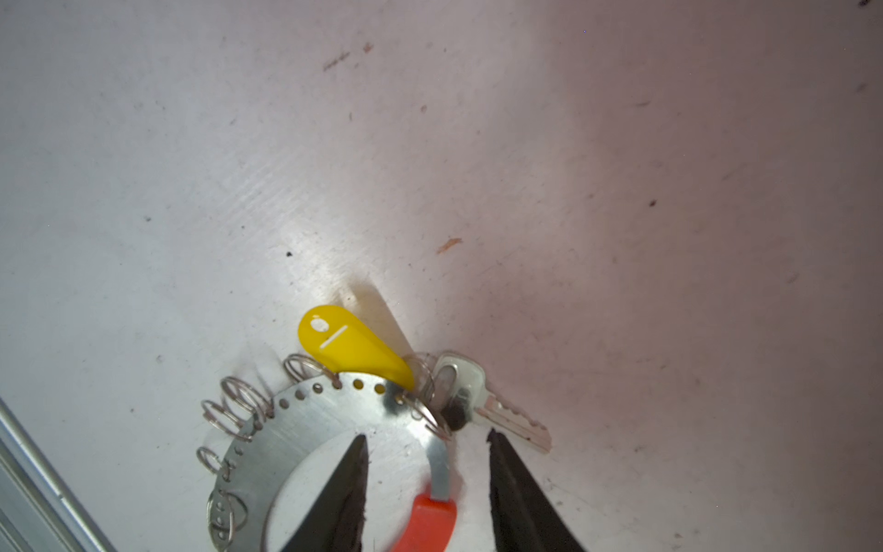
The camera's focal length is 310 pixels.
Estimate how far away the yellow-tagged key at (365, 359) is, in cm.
11.0
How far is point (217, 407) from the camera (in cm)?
13.2
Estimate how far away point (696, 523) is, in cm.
11.7
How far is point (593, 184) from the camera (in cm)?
10.1
